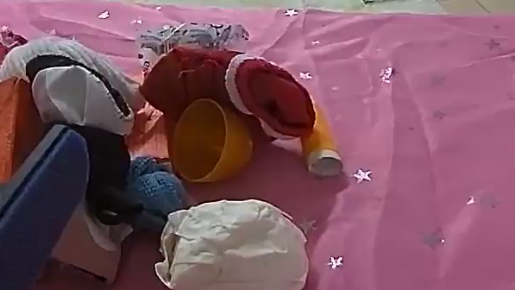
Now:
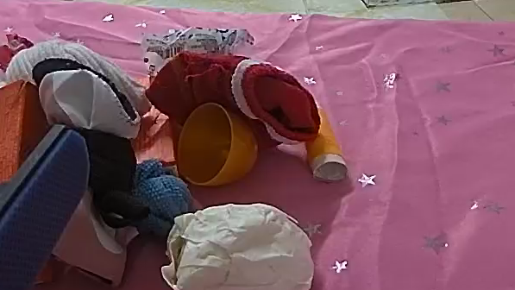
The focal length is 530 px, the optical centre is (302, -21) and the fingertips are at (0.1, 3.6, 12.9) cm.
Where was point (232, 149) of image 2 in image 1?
[226, 145]
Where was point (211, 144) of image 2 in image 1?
[205, 140]
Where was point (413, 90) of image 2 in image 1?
[409, 84]
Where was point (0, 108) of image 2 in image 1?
out of view
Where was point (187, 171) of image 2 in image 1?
[181, 167]
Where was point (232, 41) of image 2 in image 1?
[227, 37]
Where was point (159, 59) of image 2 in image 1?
[153, 55]
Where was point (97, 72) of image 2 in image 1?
[91, 68]
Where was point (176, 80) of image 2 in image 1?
[170, 76]
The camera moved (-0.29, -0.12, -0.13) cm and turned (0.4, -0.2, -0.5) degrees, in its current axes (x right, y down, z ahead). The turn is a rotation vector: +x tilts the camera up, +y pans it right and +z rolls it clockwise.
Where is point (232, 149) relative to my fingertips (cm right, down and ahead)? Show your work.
Same point in image 1: (226, 145)
Lens distortion: small
Corrected for the turn = (226, 145) rotated by (-0.4, 0.2, 0.5) degrees = (226, 148)
Parallax in x = 226 - 232 = -6 px, too small to triangulate
Estimated depth ~ 25.2 cm
Right of the camera ~ -3.5 cm
Down from the camera ~ 8.5 cm
From the fingertips = (right, down, depth) - fingertips = (-3.5, 8.5, 25.2) - (0.1, 3.6, 12.9) = (-3.6, 4.9, 12.3) cm
If I closed now, would that point be between the fingertips? no
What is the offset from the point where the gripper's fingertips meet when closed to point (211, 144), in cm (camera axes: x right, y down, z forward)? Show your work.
Same point in image 1: (205, 140)
Lens distortion: small
Corrected for the turn = (205, 140) rotated by (-0.4, 0.2, 0.5) degrees = (205, 143)
Parallax in x = 205 - 211 = -6 px, too small to triangulate
Estimated depth ~ 26.0 cm
Right of the camera ~ -4.7 cm
Down from the camera ~ 8.5 cm
From the fingertips = (right, down, depth) - fingertips = (-4.7, 8.5, 26.0) - (0.1, 3.6, 12.9) = (-4.8, 4.9, 13.1) cm
If I closed now, would that point be between the fingertips? no
